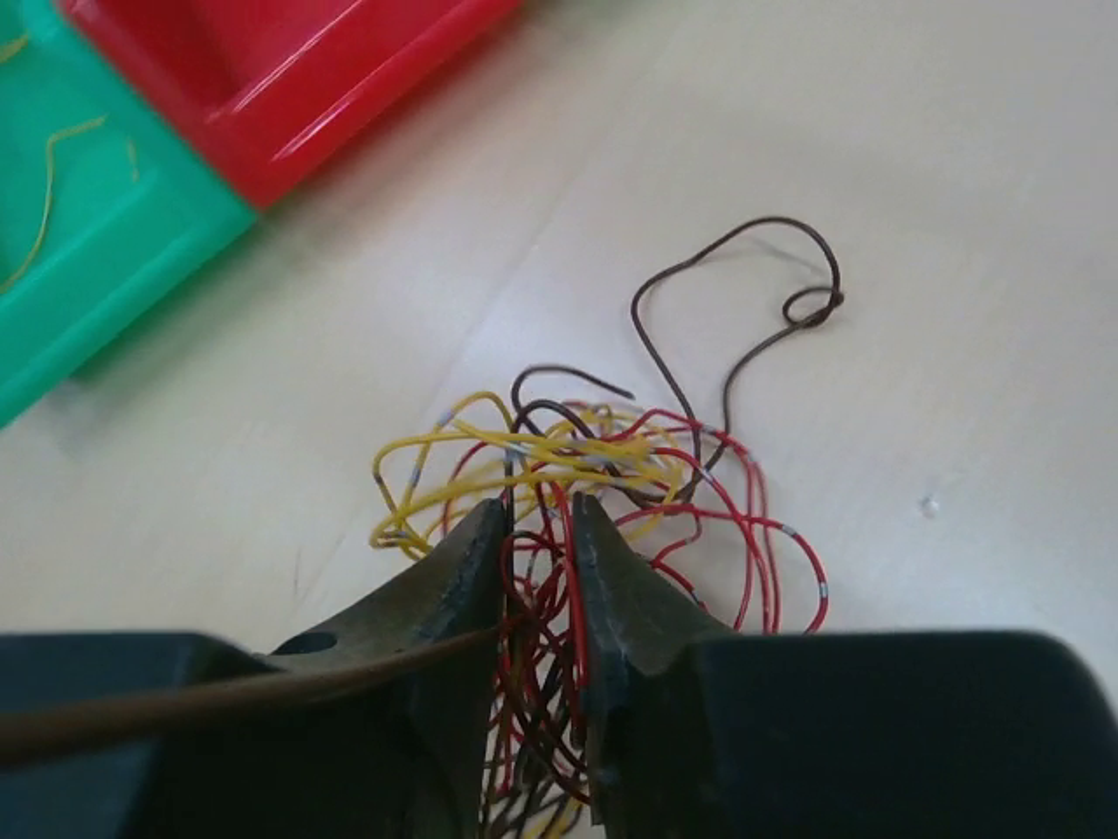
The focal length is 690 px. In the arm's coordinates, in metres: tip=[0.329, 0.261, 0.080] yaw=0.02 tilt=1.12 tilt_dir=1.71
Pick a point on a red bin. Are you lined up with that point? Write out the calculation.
Red bin: pixel (266, 83)
Going straight down, the gripper lands at: (592, 533)
Gap right in the picture ≈ -0.082 m
Gap up in the picture ≈ 0.129 m
Picture right, in the arm's axes = (cos(yaw), sin(yaw)) = (cos(0.02), sin(0.02)) = (1.000, 0.020)
Picture up, in the arm's axes = (-sin(yaw), cos(yaw)) = (-0.020, 1.000)
Move = gap right * picture right + gap up * picture up = -0.082 * (1.000, 0.020) + 0.129 * (-0.020, 1.000) = (-0.085, 0.127) m
Goal = tip + move = (0.329, 0.261) + (-0.085, 0.127) = (0.244, 0.388) m
Distance to move = sqrt((-0.085)^2 + 0.127^2) = 0.153 m
Lined up (within 0.02 m)? 0.153 >= 0.02, so no
